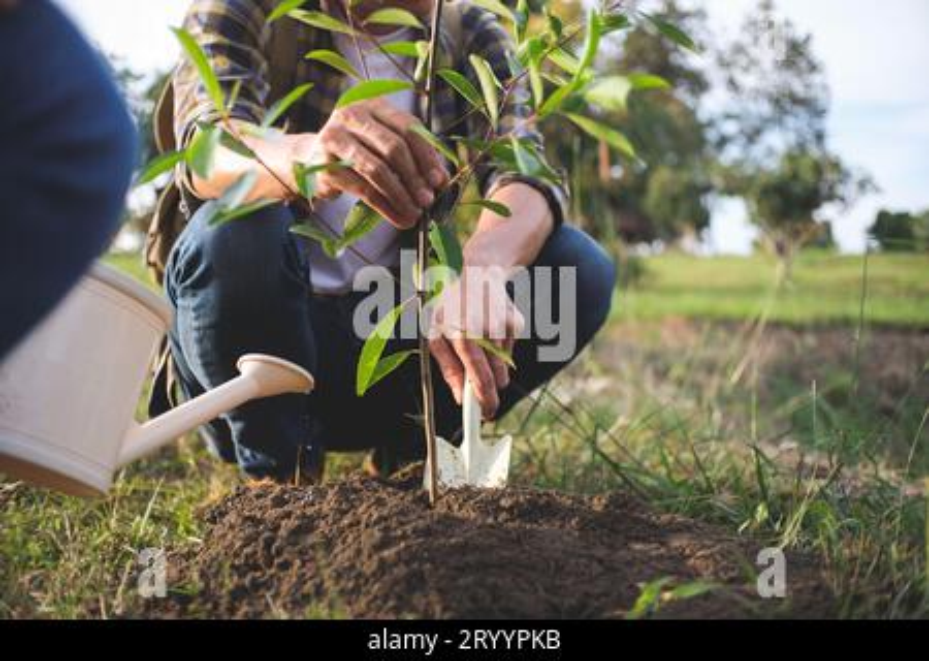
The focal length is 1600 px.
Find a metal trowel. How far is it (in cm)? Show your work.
Position in the image: (471, 453)
Endpoints: (467, 484), (469, 381)
Apparent size = sqrt((469 - 467)^2 + (484 - 381)^2) = 103 px
Actual size: about 13.2 cm
Depth = focal length * actual size / apparent size = 1600 * 13.2 / 103 = 205.0 cm
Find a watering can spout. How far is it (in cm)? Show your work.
Position in the image: (217, 403)
Endpoints: (120, 453), (298, 366)
Apparent size = sqrt((298 - 120)^2 + (453 - 366)^2) = 198 px
Actual size: about 23.3 cm
Depth = focal length * actual size / apparent size = 1600 * 23.3 / 198 = 188.3 cm
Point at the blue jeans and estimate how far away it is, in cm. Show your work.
Position in the image: (323, 339)
Endpoints: (170, 339), (579, 352)
Apparent size = sqrt((579 - 170)^2 + (352 - 339)^2) = 409 px
Actual size: about 57.3 cm
Depth = focal length * actual size / apparent size = 1600 * 57.3 / 409 = 224.2 cm
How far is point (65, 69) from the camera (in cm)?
147.0
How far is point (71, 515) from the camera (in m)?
2.145
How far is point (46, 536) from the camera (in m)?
2.050
